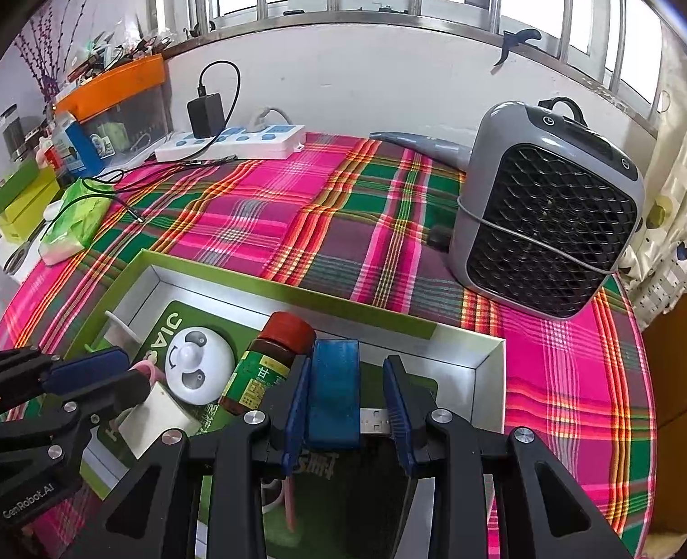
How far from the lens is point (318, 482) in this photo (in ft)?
0.346

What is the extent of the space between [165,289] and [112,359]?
78mm

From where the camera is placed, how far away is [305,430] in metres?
0.096

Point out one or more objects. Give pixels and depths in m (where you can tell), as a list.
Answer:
- box (459, 352): 0.135 m
- bottle (269, 366): 0.116 m
- grey fan heater (545, 212): 0.116 m
- orange-lidded bin (115, 108)
- blue USB stick (335, 393): 0.107 m

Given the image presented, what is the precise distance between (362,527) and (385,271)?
16.1 cm

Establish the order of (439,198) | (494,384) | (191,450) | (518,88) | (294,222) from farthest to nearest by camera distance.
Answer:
1. (518,88)
2. (439,198)
3. (294,222)
4. (494,384)
5. (191,450)

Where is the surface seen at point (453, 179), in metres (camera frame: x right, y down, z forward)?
(0.131, -0.121, 0.300)

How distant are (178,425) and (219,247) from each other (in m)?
0.149

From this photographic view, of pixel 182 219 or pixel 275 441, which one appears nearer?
pixel 275 441

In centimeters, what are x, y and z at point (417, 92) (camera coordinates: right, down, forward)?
(12.8, -32.8, 39.6)

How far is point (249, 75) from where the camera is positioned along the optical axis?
41.9 cm

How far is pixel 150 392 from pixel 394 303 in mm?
156

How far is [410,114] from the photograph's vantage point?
1.403 feet

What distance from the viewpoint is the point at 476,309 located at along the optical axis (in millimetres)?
172

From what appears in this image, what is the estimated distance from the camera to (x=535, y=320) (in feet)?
0.556

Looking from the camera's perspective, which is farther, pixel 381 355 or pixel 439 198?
pixel 439 198

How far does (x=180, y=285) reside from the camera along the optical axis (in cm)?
18.0

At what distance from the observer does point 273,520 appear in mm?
91
